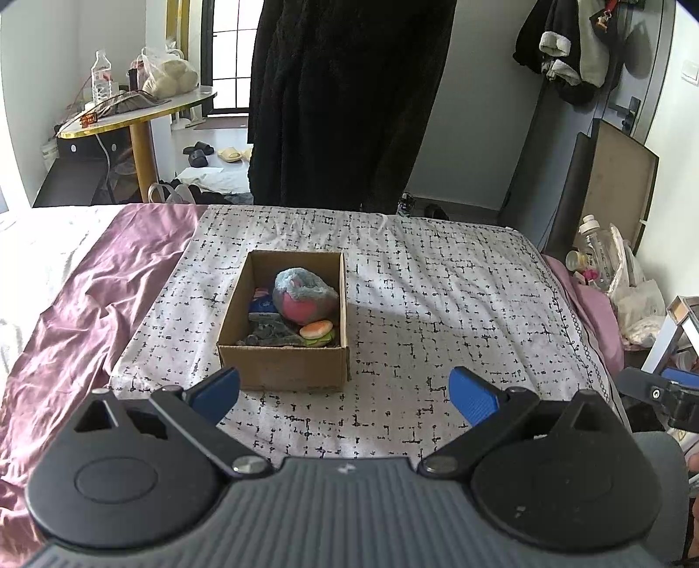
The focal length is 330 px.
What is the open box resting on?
The open box is resting on a white cloth with a black pattern.
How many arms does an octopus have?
An octopus has eight arms.
I'd like the distance from the camera to the small burger toy near [317, 333]. Measure in centimetres.
45.6
What's the distance from my viewpoint to the cardboard box near [283, 323]? Measure in centimetres.
48.6
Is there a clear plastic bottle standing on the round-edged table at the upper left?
Yes, a clear bottle is standing on that table.
Depth reading at the dark coat near [345, 100]? Measure in centimetres.
83.0
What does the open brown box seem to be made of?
Cardboard
Which is nearer to us in this shot, the surface at [163, 213] or the patterned cloth near [437, 306]?
patterned cloth near [437, 306]
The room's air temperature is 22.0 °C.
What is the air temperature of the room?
The room's air temperature is 22.0 °C.
